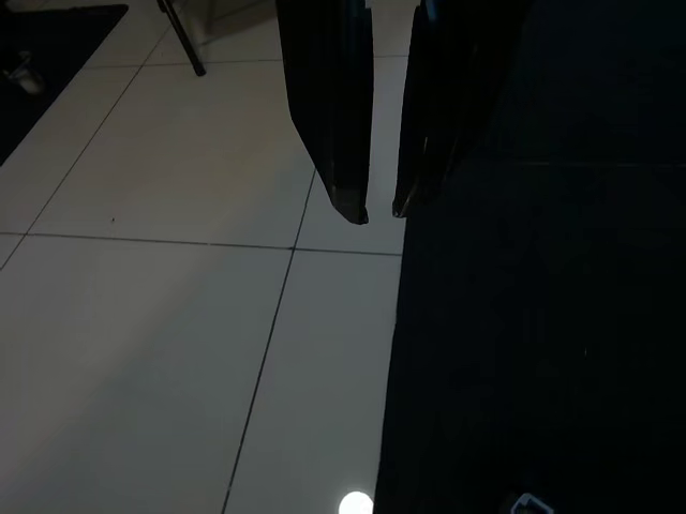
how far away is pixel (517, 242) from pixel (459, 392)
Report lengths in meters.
0.206 meters
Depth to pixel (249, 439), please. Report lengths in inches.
20.0 inches
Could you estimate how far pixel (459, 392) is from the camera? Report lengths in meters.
0.453 meters
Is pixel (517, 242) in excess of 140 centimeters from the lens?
nope
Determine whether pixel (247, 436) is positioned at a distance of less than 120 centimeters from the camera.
yep
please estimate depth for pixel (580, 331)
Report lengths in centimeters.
46.9 centimeters
